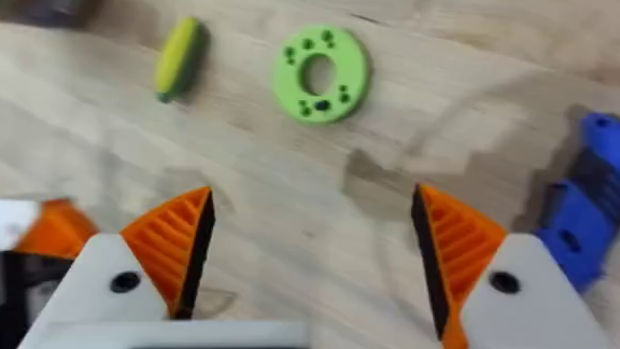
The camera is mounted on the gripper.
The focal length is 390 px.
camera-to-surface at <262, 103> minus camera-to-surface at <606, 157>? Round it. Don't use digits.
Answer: thirteen centimetres
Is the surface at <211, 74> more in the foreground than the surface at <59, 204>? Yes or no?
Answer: no
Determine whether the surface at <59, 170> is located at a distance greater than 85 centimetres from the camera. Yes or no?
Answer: no
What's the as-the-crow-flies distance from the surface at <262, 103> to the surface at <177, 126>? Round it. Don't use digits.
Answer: eleven centimetres
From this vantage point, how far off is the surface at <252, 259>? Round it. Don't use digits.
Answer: forty-three centimetres
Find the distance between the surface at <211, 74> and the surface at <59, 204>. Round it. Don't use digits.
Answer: twenty centimetres
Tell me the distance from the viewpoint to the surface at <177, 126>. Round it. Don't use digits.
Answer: forty-five centimetres
